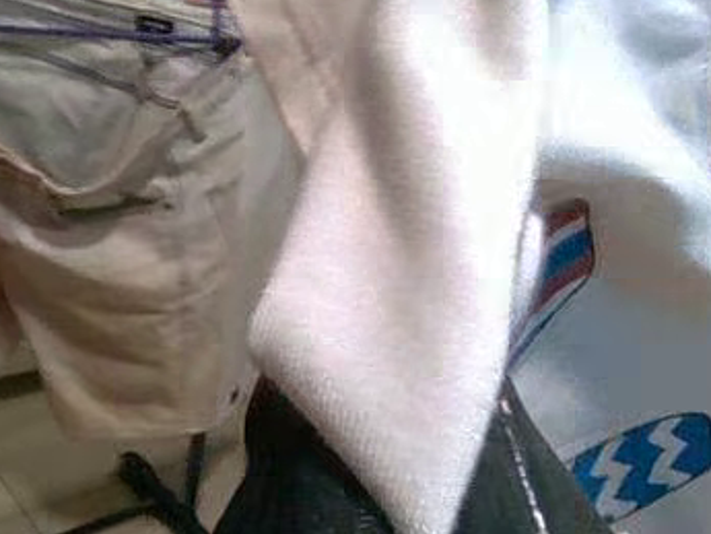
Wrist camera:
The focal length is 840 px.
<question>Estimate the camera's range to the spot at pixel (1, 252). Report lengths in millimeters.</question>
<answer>Maybe 814 millimeters.</answer>
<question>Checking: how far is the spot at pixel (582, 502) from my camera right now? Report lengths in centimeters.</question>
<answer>The camera is 6.5 centimeters from the spot at pixel (582, 502).</answer>
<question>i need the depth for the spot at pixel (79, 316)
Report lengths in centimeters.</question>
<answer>The camera is 85.3 centimeters from the spot at pixel (79, 316).</answer>
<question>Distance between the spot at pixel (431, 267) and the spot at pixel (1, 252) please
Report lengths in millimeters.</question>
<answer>I'd say 826 millimeters.</answer>
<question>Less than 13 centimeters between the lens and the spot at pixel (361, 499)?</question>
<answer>yes</answer>
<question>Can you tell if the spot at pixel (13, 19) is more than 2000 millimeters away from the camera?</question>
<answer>no</answer>
